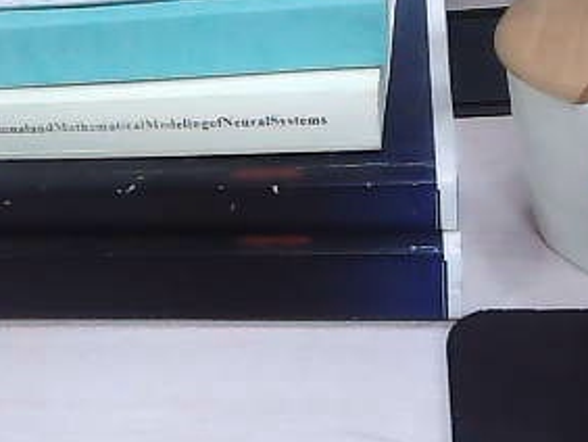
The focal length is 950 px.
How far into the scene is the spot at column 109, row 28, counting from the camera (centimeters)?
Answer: around 32.0cm
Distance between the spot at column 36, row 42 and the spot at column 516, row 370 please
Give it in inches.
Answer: around 7.6in
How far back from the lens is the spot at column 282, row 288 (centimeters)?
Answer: around 32.2cm
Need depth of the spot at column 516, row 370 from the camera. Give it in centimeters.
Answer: around 29.8cm
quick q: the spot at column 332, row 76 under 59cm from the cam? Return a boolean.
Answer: true
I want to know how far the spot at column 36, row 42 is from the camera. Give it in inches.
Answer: around 12.8in
